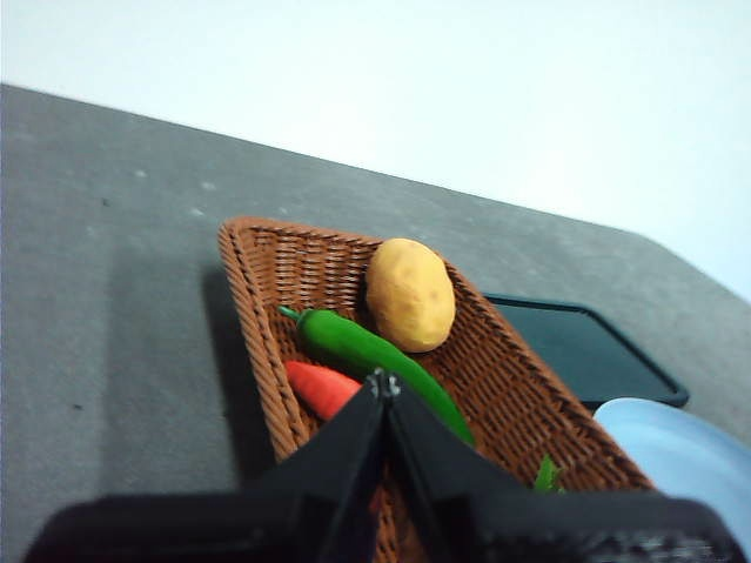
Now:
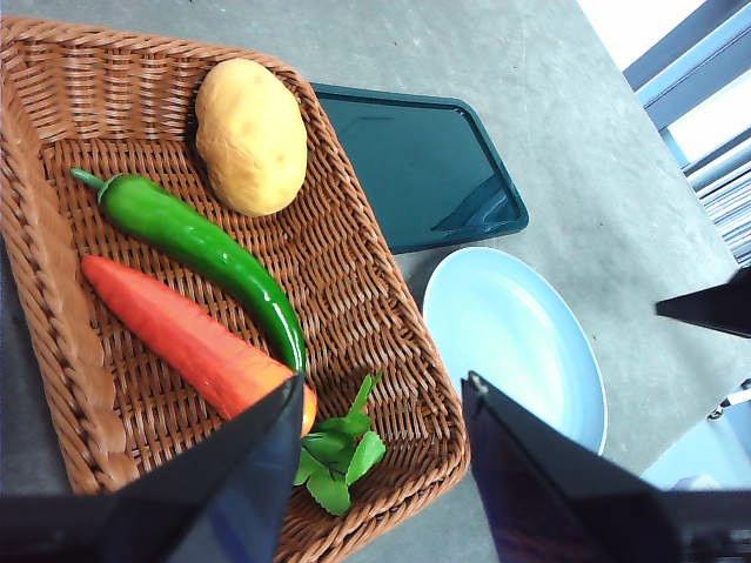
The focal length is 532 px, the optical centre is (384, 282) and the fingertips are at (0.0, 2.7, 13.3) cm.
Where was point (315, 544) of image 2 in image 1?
out of view
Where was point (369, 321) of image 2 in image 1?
[537, 430]
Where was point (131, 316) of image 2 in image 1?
[319, 399]
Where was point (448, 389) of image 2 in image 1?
[643, 477]
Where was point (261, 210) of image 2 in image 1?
[421, 339]
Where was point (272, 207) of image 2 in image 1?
[430, 335]
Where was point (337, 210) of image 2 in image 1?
[488, 342]
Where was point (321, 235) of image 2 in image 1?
[475, 366]
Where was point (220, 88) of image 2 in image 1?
[384, 253]
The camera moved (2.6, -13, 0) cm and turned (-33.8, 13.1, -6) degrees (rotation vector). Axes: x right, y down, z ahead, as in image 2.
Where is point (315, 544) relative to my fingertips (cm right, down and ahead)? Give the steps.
In image 1: out of view, so can't triangulate
Depth ≈ 22.8 cm
Right of the camera = (x - centre x) · depth / focal length = (315 - 384) · 22.8 / 532 = -3.0 cm
Down from the camera = (y - centre y) · depth / focal length = (544 - 282) · 22.8 / 532 = 11.2 cm
Offset = (right, down, depth) - fingertips = (-3.0, 11.2, 22.8) - (0.0, 2.7, 13.3) = (-3.0, 8.5, 9.5) cm
Between the fingers? no
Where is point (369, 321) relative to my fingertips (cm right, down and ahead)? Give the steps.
In image 1: (537, 430)
Lens distortion: small
Without the rotation = (537, 430) rotated by (33.8, -13.1, 6) degrees = (410, 115)
Parallax in y = 115 - 321 = -206 px
Pixels from centre = 115 - 282 = -167 px
Depth = (focal length · move down - pixels from centre · move ahead) / parallax = (532 · (-13) - (-167) · 0) / (-206) = (-6916 - 0) / (-206) = -6916 / (-206) = 33.6 cm
Right of the camera = (x - centre x) · depth / focal length = (369 - 384) · 33.6 / 532 = -0.9 cm
Down from the camera = (y - centre y) · depth / focal length = (321 - 282) · 33.6 / 532 = 2.5 cm
Offset = (right, down, depth) - fingertips = (-0.9, 2.5, 33.6) - (0.0, 2.7, 13.3) = (-0.9, -0.2, 20.3) cm
Between the fingers? no
